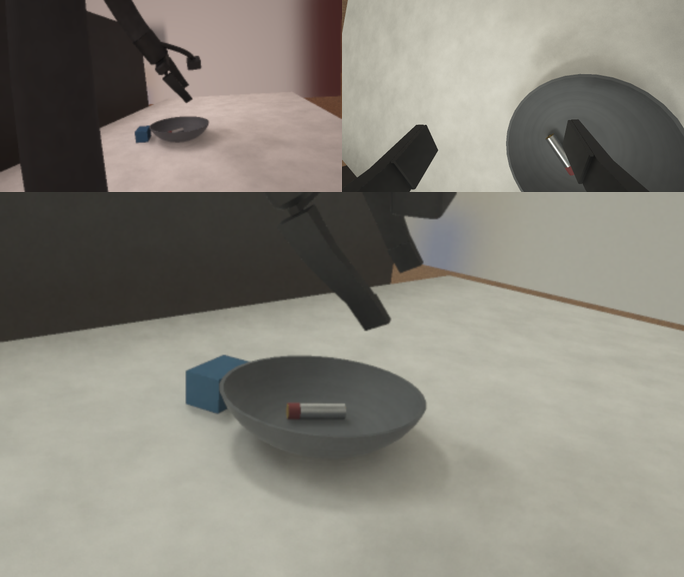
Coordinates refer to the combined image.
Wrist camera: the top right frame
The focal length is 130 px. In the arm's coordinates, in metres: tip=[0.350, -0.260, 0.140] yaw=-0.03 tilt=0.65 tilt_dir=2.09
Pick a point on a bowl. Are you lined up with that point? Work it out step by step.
Bowl: pixel (609, 121)
Where the gripper would land if lowered straight down: (533, 116)
Gap right in the image ~ 0.089 m
Gap up in the image ~ -0.006 m
Image right, in the arm's axes = (cos(yaw), sin(yaw)) = (cos(-0.03), sin(-0.03)) = (1.000, -0.030)
Image up, in the arm's axes = (-sin(yaw), cos(yaw)) = (0.030, 1.000)
Move = gap right * image right + gap up * image up = 0.089 * (1.000, -0.030) + (-0.006) * (0.030, 1.000) = (0.089, -0.009) m
Goal = tip + move = (0.350, -0.260) + (0.089, -0.009) = (0.439, -0.269) m
Length of the move = sqrt(0.089**2 + (-0.009)**2) = 0.089 m
Lined up (within 0.02 m)? 0.089 >= 0.02, so no
